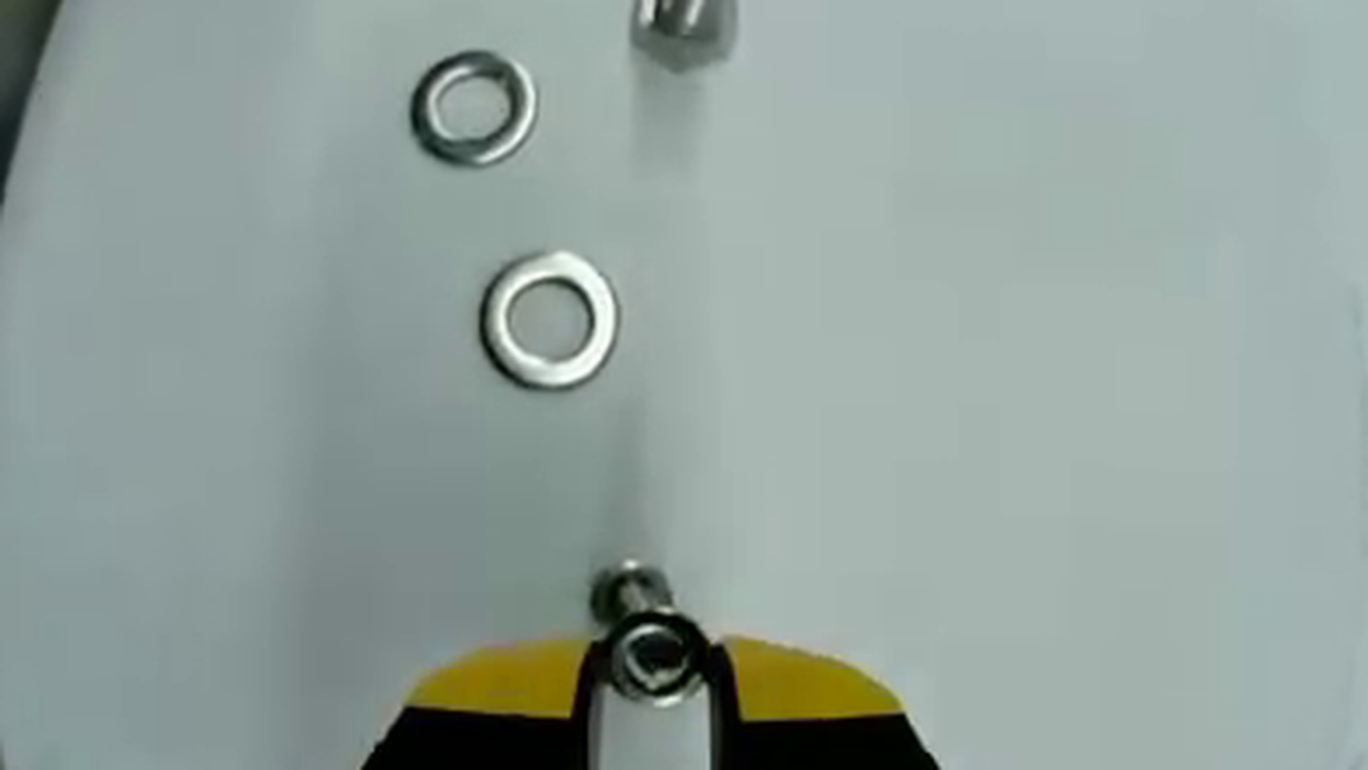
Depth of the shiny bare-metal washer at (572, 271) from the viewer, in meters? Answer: 0.193
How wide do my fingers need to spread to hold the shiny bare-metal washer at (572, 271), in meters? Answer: 0.035
